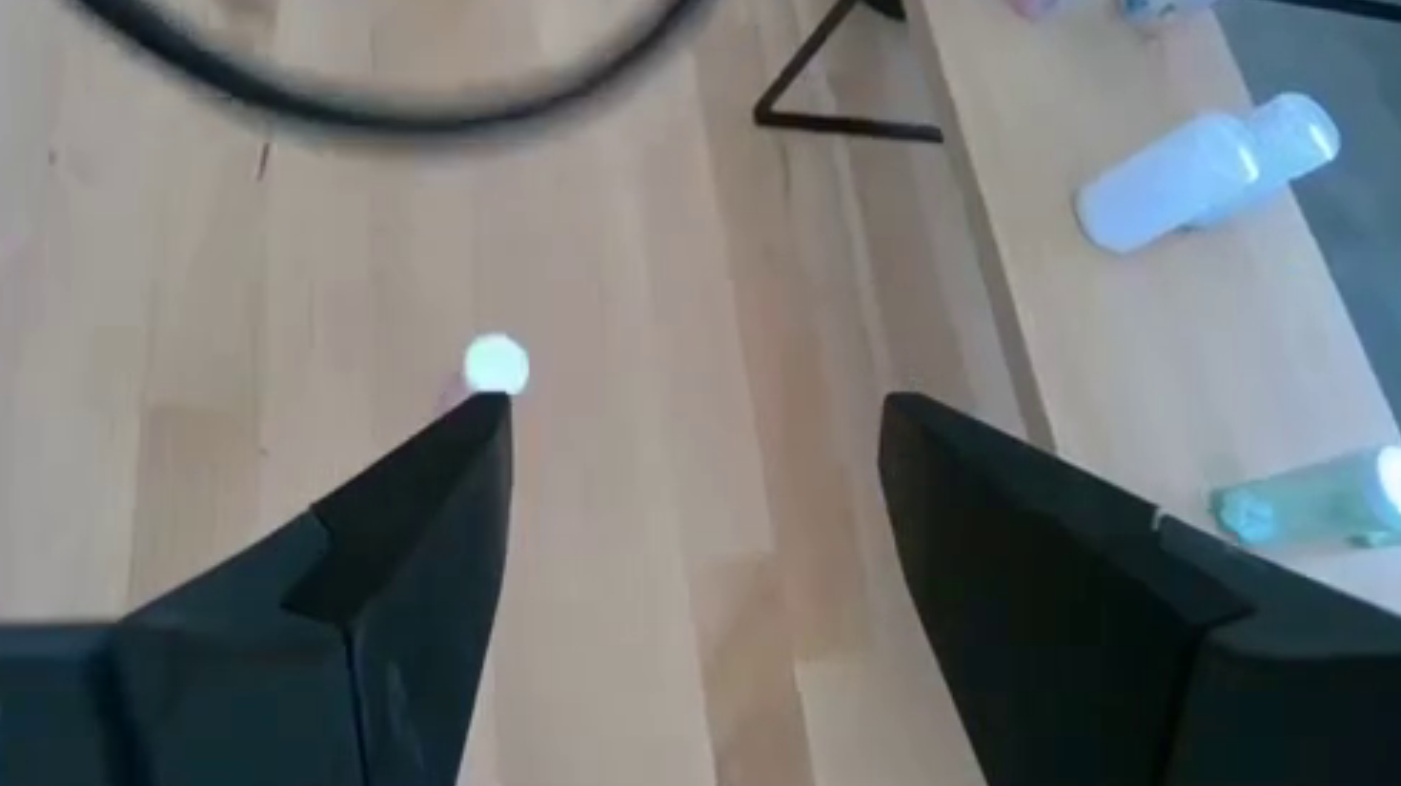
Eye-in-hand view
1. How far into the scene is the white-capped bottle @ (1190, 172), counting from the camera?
35.1cm or so.
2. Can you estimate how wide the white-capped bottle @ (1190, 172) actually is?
Around 3.3cm across.
